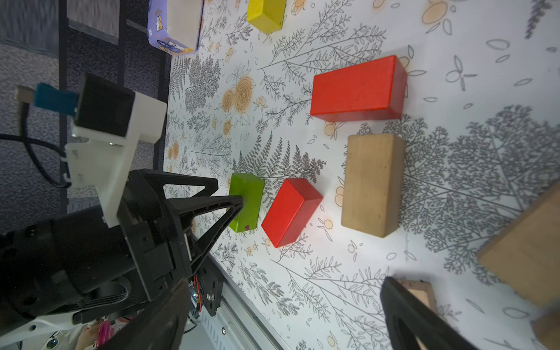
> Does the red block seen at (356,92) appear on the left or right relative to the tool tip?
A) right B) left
A)
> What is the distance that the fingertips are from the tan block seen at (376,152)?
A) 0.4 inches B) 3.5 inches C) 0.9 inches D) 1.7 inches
B)
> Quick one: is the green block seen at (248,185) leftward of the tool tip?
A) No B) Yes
B)
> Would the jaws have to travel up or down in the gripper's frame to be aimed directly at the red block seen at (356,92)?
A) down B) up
B)
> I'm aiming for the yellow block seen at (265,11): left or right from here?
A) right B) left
B)
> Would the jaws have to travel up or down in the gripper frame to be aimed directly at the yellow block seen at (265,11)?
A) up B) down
A)
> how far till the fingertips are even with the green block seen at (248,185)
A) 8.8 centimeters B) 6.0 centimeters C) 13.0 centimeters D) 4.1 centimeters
C)
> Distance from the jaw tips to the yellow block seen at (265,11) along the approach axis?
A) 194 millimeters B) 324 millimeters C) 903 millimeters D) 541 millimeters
A)
